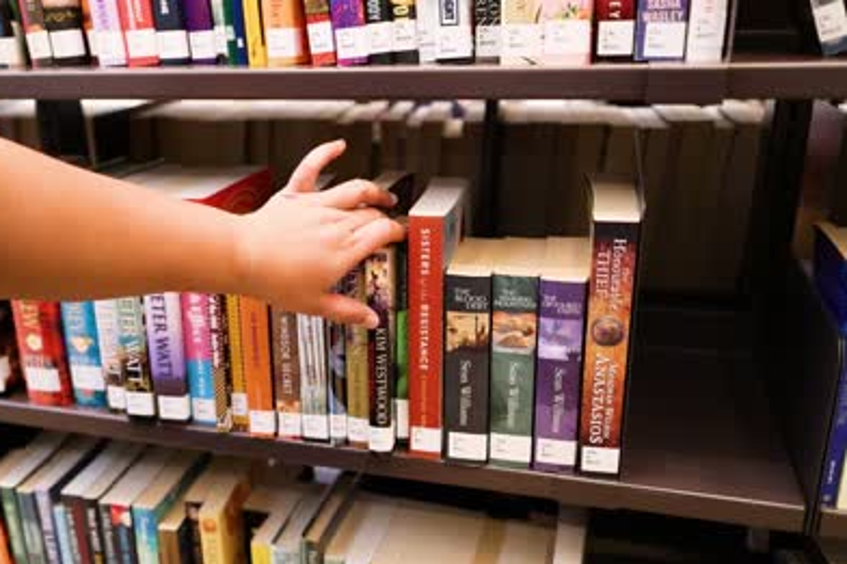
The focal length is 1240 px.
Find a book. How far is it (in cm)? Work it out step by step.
Pixel: (610, 318)
Opposite edges: (599, 472), (616, 176)
Apparent size = sqrt((616 - 599)**2 + (472 - 176)**2) = 296 px
True size ~ 26.5 cm
Depth = focal length * true size / apparent size = 1240 * 26.5 / 296 = 111.0 cm
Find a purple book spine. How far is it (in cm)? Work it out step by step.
Pixel: (558, 374)
Opposite edges: (554, 470), (562, 282)
Apparent size = sqrt((562 - 554)**2 + (470 - 282)**2) = 188 px
True size ~ 17.2 cm
Depth = focal length * true size / apparent size = 1240 * 17.2 / 188 = 113.4 cm
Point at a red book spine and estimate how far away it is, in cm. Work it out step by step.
Pixel: (426, 336)
Opposite edges: (424, 219), (428, 457)
Apparent size = sqrt((428 - 424)**2 + (457 - 219)**2) = 238 px
True size ~ 22.2 cm
Depth = focal length * true size / apparent size = 1240 * 22.2 / 238 = 115.7 cm
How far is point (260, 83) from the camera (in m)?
1.125
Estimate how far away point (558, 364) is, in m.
1.135
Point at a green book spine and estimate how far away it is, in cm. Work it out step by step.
Pixel: (513, 370)
Opposite edges: (508, 465), (515, 277)
Apparent size = sqrt((515 - 508)**2 + (465 - 277)**2) = 188 px
True size ~ 17.4 cm
Depth = focal length * true size / apparent size = 1240 * 17.4 / 188 = 114.8 cm
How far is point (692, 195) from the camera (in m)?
1.395
